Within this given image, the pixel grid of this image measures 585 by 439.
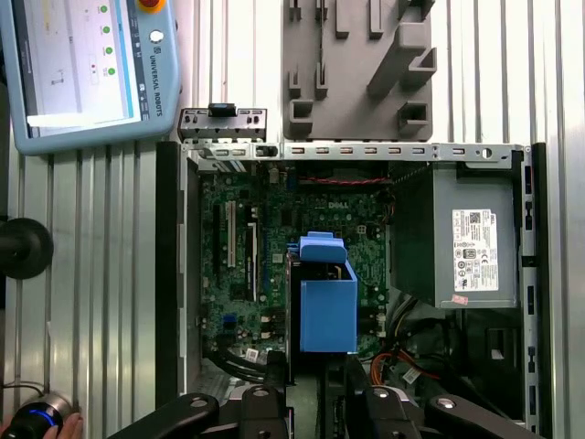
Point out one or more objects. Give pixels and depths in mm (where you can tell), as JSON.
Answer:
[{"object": "motherboard", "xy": [239, 248]}, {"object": "teach pendant", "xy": [83, 64], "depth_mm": 470}, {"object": "grey power-supply box", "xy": [475, 248], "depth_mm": 341}]

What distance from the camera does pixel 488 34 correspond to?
1.685 ft

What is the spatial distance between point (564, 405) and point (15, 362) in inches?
29.99

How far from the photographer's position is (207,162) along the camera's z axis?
1.217ft

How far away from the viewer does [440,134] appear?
19.93 inches

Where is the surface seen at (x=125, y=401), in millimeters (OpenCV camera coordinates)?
(-227, 240, 486)

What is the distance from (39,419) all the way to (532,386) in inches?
22.09

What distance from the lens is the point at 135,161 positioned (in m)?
0.497

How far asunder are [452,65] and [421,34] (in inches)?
7.17

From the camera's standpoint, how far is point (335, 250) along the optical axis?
12.6 cm

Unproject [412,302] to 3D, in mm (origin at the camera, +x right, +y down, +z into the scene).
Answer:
(154, 101, 464)

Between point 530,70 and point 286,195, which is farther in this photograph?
point 530,70

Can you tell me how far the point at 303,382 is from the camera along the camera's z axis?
0.426ft

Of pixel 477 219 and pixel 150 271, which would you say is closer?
pixel 477 219

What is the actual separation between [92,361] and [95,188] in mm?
237

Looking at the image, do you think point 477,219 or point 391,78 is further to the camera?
point 391,78

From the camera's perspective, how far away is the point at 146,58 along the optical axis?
46.2cm

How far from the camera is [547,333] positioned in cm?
32.6
